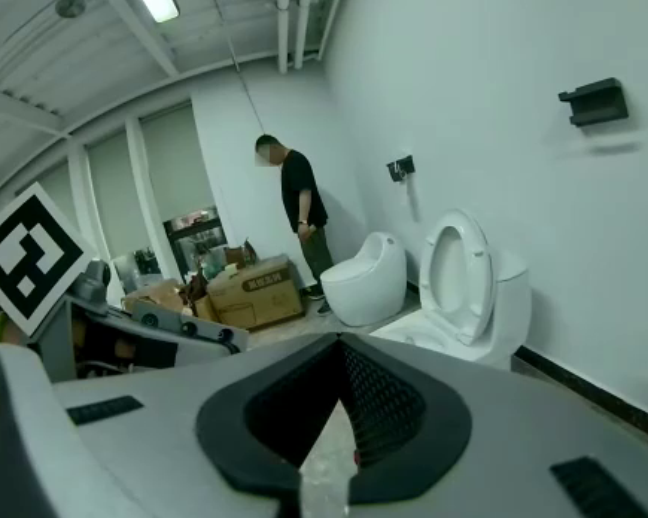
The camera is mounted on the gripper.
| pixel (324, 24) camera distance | 1467 millimetres |
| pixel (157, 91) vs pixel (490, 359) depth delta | 1261 millimetres |
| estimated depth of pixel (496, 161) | 683 millimetres |
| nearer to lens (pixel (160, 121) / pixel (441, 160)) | Pixel (441, 160) |
